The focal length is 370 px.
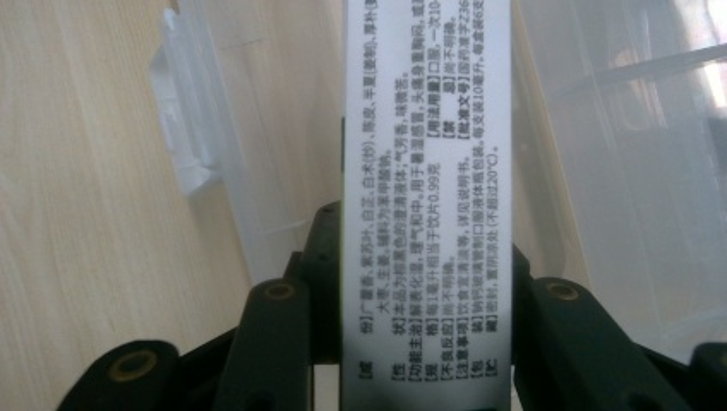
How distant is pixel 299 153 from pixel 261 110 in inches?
1.44

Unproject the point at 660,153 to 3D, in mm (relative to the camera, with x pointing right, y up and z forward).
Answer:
(211, 37, 261)

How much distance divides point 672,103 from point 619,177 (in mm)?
66

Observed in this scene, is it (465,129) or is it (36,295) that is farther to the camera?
(36,295)

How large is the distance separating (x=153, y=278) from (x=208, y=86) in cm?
15.0

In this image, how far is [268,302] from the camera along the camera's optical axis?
0.07 meters

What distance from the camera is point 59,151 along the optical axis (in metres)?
0.23

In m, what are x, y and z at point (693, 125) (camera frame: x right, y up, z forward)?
(0.235, 0.056, 0.263)

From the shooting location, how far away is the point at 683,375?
0.207 feet

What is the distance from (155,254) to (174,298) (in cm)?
3.1

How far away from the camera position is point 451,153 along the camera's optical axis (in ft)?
0.22

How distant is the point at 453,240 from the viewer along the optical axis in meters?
0.07

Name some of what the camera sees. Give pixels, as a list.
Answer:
- clear plastic storage box [619, 172]

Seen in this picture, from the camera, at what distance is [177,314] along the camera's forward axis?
235mm

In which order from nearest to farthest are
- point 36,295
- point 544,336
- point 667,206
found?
1. point 544,336
2. point 36,295
3. point 667,206

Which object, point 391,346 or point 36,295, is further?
point 36,295

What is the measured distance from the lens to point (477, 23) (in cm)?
6.8

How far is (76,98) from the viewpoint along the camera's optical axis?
9.10 inches
